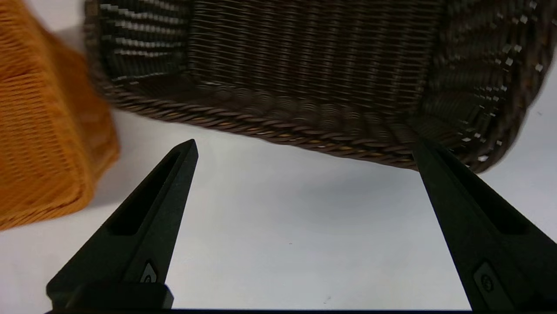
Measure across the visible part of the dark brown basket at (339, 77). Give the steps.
Physical size: about 31.7 cm
Edges: (95, 85), (540, 85)
Apparent size = 540 - 95 = 445 px
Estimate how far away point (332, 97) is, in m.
0.289
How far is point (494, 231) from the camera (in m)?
0.075
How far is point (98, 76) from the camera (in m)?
0.232
